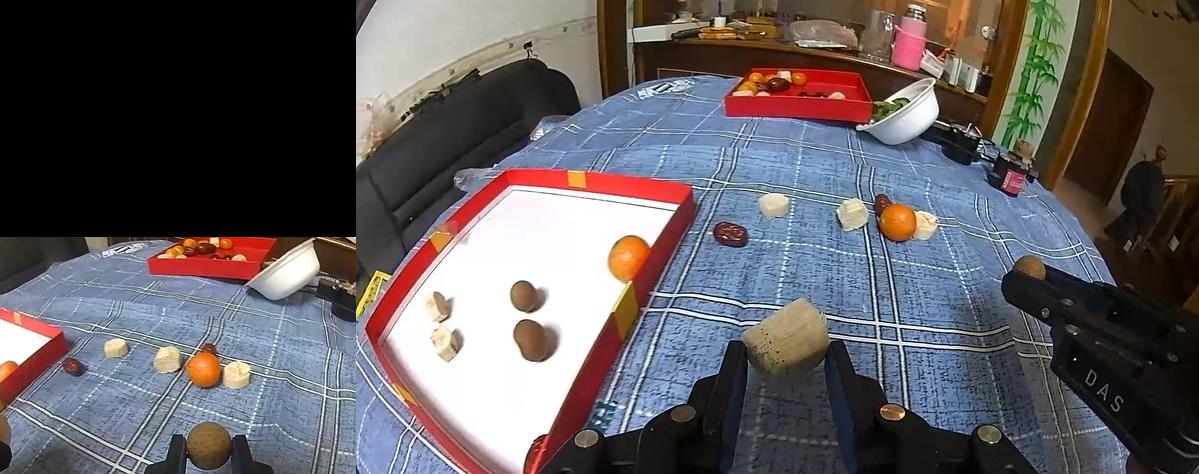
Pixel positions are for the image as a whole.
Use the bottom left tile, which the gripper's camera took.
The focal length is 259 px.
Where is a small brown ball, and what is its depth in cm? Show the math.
Position in the image: (209, 446)
Edge pixels: (209, 422), (209, 471)
Size in the image = 471 − 422 = 49 px
Actual size ≈ 2.2 cm
Depth = focal length × actual size / size in the image = 259 × 2.2 / 49 = 11.6 cm
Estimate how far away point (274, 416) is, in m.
0.232
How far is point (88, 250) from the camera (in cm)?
123.8
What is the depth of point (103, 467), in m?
0.186
